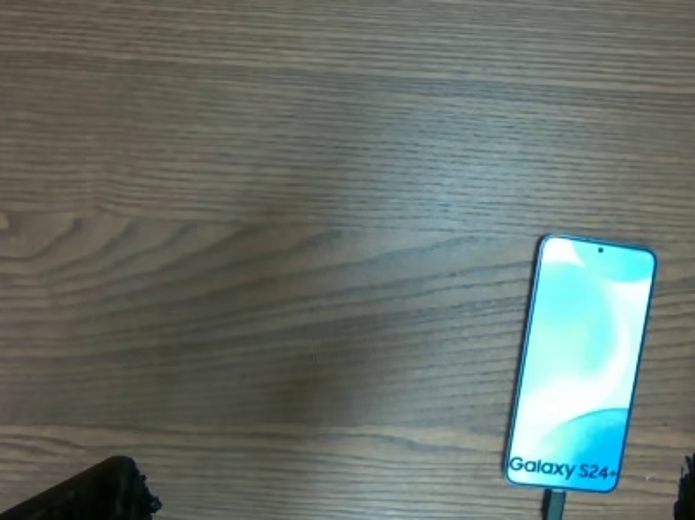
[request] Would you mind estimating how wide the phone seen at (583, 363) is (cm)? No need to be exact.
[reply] 7 cm.
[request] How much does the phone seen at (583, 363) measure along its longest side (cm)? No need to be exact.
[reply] 16 cm.
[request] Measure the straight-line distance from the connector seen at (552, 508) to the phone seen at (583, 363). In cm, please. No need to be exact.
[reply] 10 cm.
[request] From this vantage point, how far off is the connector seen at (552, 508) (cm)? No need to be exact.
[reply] 36 cm.
